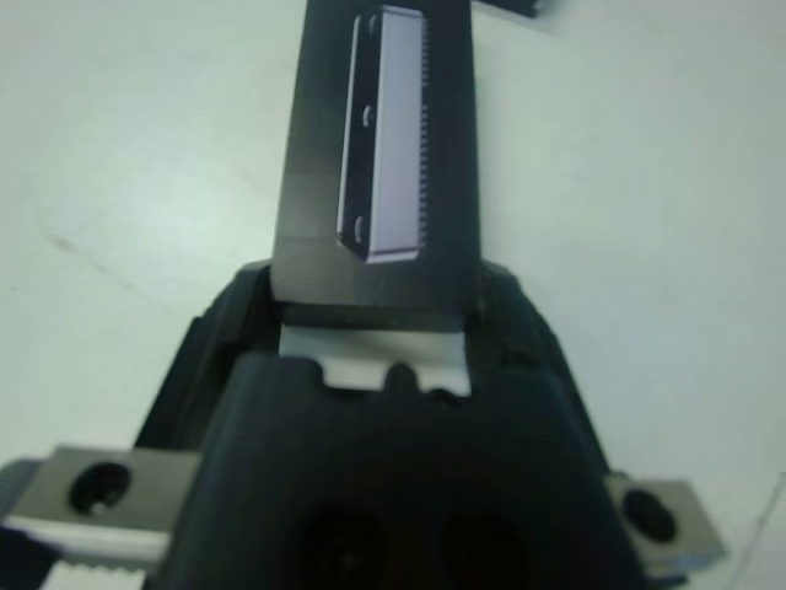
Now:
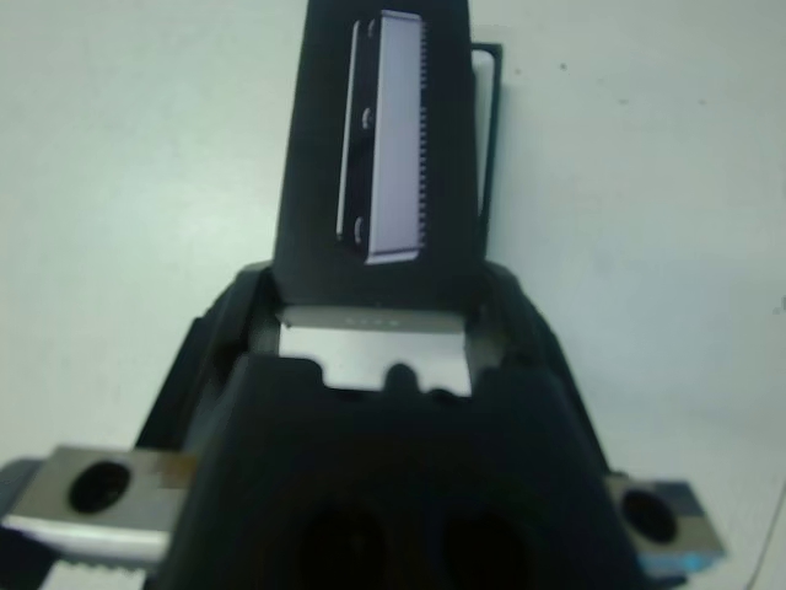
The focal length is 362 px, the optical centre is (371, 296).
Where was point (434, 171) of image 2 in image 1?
moved
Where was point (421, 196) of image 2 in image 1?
moved
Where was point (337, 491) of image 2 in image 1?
on the gripper
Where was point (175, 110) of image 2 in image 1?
out of view
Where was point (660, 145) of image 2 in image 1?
out of view
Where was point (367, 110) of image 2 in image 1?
moved
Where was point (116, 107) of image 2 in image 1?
out of view
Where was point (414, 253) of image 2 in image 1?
moved
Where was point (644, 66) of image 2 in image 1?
out of view
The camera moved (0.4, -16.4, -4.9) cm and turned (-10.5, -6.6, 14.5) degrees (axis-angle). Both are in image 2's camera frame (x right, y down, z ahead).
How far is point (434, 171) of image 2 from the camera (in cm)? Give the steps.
In image 1: it moved, so can't triangulate
Estimated depth ≈ 10.0 cm
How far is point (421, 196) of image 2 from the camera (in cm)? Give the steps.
In image 1: it moved, so can't triangulate
Estimated depth ≈ 9.9 cm
